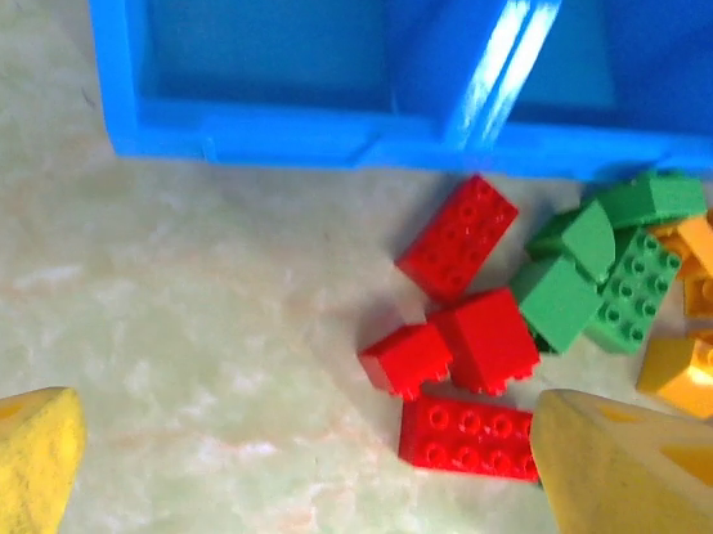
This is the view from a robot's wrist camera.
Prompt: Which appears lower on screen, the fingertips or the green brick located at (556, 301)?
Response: The fingertips

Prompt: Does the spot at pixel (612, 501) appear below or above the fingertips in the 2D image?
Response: Below

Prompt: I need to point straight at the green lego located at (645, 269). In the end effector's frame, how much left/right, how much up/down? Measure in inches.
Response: 7.1 inches right; 3.1 inches down

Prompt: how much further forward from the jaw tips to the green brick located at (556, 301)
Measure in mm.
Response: 129 millimeters

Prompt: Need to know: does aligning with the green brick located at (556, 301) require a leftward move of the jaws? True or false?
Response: False

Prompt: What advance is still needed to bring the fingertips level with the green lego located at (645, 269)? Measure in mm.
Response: 157 millimeters

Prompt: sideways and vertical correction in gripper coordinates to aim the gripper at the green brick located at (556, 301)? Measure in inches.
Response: 4.7 inches right; 3.1 inches down

